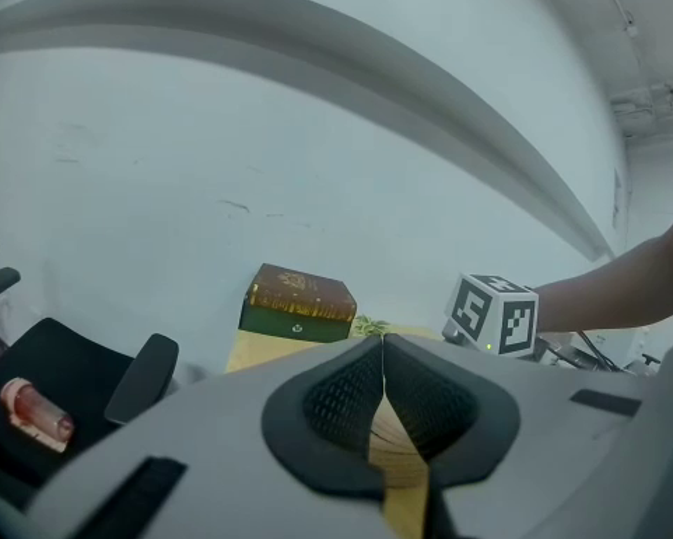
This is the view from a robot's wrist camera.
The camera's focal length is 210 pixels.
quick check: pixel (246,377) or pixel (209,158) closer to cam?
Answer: Pixel (246,377) is closer to the camera.
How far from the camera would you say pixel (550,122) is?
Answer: 456 mm.
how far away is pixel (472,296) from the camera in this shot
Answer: It's 194 mm away.
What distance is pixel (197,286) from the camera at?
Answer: It's roughly 541 mm from the lens.
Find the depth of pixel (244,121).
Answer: Pixel (244,121) sits about 444 mm away.
